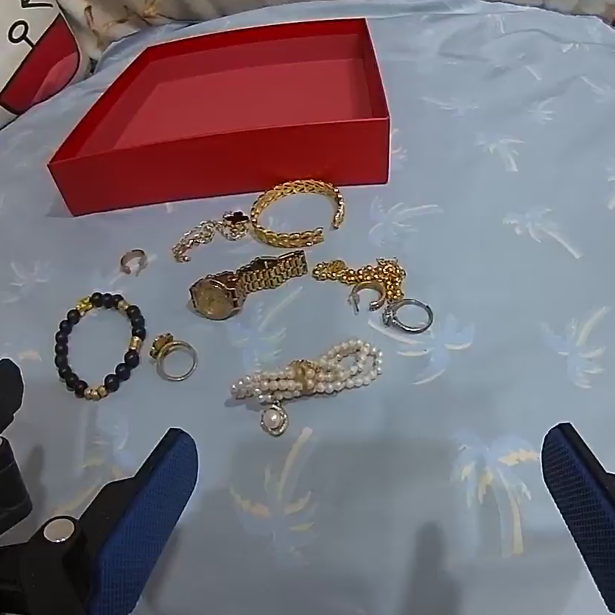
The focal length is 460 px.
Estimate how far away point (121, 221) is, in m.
0.280
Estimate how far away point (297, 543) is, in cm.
15.8
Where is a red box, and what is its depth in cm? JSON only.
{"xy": [247, 109], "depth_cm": 37.1}
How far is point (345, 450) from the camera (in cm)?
18.3
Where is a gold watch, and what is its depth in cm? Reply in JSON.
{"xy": [219, 295], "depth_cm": 22.0}
